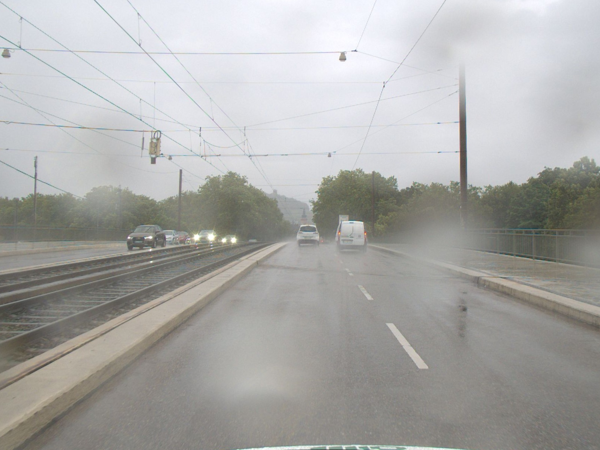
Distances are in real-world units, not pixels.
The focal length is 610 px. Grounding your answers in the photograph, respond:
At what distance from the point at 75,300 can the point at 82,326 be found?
3.28 meters

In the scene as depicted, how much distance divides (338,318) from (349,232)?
24185 millimetres

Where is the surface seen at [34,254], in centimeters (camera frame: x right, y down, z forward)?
(-1511, 161, 3524)

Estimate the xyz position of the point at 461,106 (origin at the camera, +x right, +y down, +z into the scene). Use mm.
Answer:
(10140, -7121, 37708)

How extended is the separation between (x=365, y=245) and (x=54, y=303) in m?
23.9

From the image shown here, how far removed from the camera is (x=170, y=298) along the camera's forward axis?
36.5ft

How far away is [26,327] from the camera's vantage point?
354 inches

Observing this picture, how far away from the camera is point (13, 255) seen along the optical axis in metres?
32.9

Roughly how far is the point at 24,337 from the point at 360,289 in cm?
815

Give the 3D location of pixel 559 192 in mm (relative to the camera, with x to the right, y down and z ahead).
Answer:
(33021, -3932, 75570)

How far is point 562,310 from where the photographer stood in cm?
1081

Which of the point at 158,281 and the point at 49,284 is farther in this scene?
the point at 158,281

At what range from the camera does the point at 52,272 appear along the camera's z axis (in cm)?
1860

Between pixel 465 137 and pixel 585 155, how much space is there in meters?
46.7

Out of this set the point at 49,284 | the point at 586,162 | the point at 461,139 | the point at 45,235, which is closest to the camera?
the point at 49,284

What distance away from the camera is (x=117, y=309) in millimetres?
10415

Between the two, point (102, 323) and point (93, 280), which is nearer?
point (102, 323)

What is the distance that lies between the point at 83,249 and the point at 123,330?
36954 millimetres

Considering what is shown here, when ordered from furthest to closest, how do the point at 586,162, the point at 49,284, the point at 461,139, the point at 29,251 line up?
the point at 586,162 > the point at 461,139 > the point at 29,251 > the point at 49,284

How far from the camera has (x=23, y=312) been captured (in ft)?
33.9

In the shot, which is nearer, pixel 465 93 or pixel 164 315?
pixel 164 315

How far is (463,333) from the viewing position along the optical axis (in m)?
8.61

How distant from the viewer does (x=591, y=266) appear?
65.1 feet
